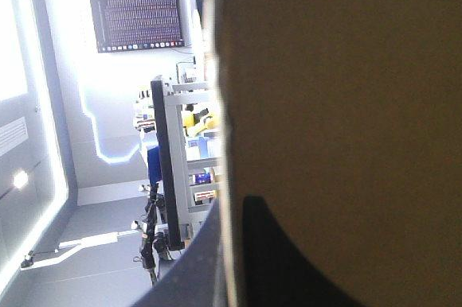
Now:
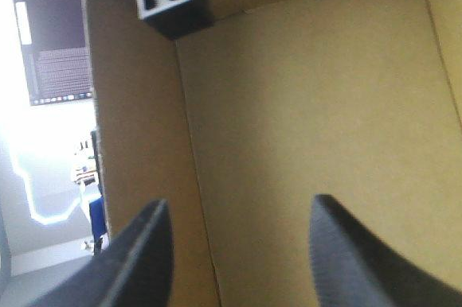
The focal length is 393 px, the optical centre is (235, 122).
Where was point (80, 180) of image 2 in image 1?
[141, 127]
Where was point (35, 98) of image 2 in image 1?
[102, 45]
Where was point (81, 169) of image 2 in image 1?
[142, 116]
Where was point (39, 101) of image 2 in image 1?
[106, 48]
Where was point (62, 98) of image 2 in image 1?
[128, 45]
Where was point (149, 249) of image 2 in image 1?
on the gripper
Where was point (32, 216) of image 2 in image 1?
[97, 155]
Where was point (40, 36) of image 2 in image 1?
out of view
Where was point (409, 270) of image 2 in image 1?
on the gripper
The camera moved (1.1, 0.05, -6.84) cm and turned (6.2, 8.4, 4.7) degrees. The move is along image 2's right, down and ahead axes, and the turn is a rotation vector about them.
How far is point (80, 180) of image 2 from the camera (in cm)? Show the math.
Match in image 1: (141, 127)
Lens distortion: small
With the camera's turn undone = (141, 127) rotated by (-6.2, -8.4, -4.7) degrees = (79, 182)
Shift in y = 182 - 180 = 2 px, too small to triangulate
Depth ≈ 324.9 cm
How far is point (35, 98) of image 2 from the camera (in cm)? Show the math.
Match in image 1: (102, 45)
Lens distortion: small
With the camera's turn undone = (102, 45) rotated by (-6.2, -8.4, -4.7) degrees = (32, 99)
Shift in x = 32 - 35 = -3 px, too small to triangulate
Depth ≈ 424.4 cm
